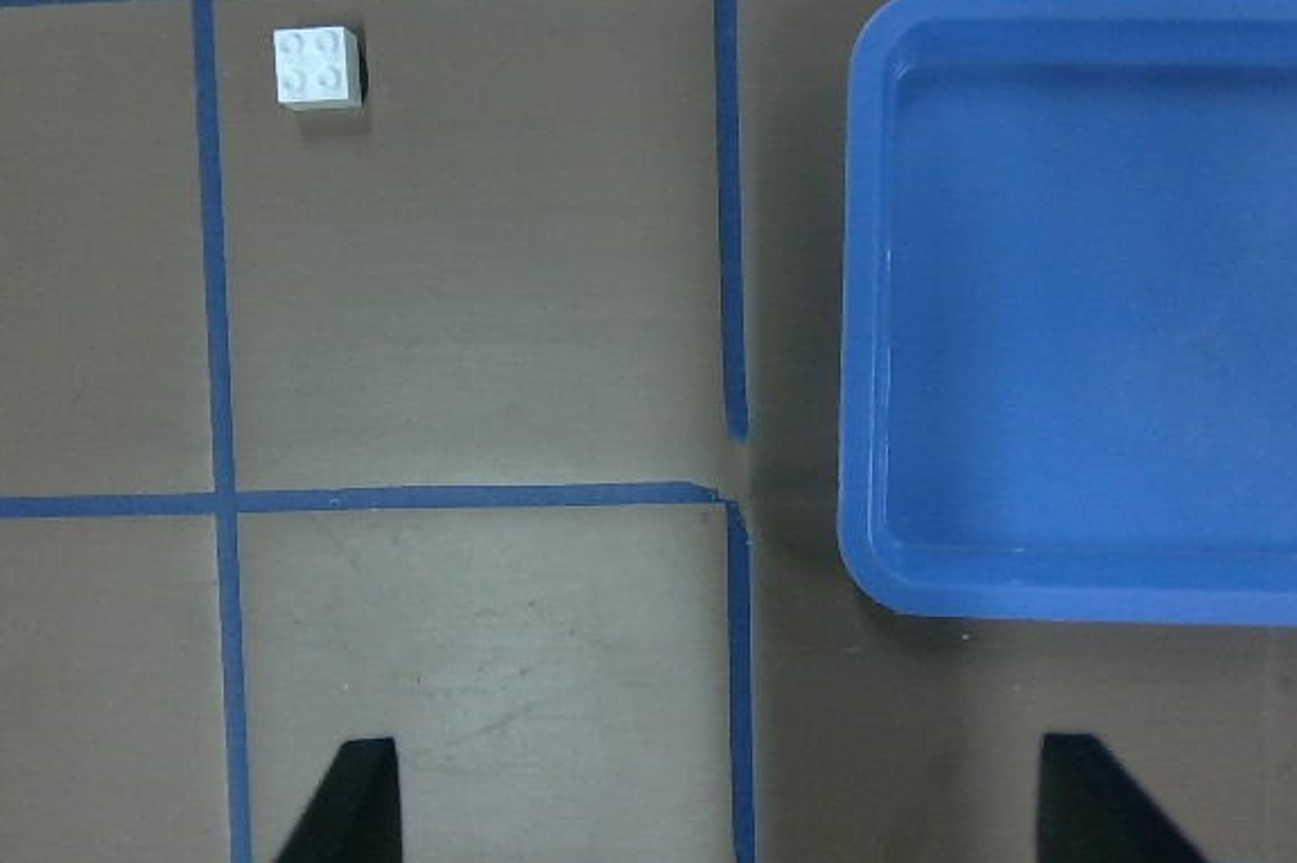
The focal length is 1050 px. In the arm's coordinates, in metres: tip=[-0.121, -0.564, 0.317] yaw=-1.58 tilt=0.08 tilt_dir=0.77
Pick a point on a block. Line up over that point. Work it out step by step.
Block: pixel (317, 66)
Where the gripper would land: (712, 464)
Error right in the image ≈ -0.175 m
Error up in the image ≈ 0.180 m
Image right, in the arm's axes = (cos(yaw), sin(yaw)) = (cos(-1.58), sin(-1.58)) = (-0.009, -1.000)
Image up, in the arm's axes = (-sin(yaw), cos(yaw)) = (1.000, -0.009)
Move = error right × image right + error up × image up = -0.175 × (-0.009, -1.000) + 0.180 × (1.000, -0.009) = (0.182, 0.173) m
Target = tip + move = (-0.121, -0.564) + (0.182, 0.173) = (0.061, -0.391) m
Length of the move = √(0.182² + 0.173²) = 0.251 m
Lined up already (within 0.02 m)? 0.251 ≥ 0.02, so no
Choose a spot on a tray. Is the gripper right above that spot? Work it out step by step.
Tray: pixel (1112, 301)
Where the gripper would land: (712, 464)
Error right in the image ≈ 0.178 m
Error up in the image ≈ 0.073 m
Image right, in the arm's axes = (cos(yaw), sin(yaw)) = (cos(-1.58), sin(-1.58)) = (-0.009, -1.000)
Image up, in the arm's axes = (-sin(yaw), cos(yaw)) = (1.000, -0.009)
Move = error right × image right + error up × image up = 0.178 × (-0.009, -1.000) + 0.073 × (1.000, -0.009) = (0.071, -0.179) m
Target = tip + move = (-0.121, -0.564) + (0.071, -0.179) = (-0.050, -0.743) m
Length of the move = √(0.071² + (-0.179)²) = 0.193 m
Lined up (within 0.02 m)? 0.193 ≥ 0.02, so no
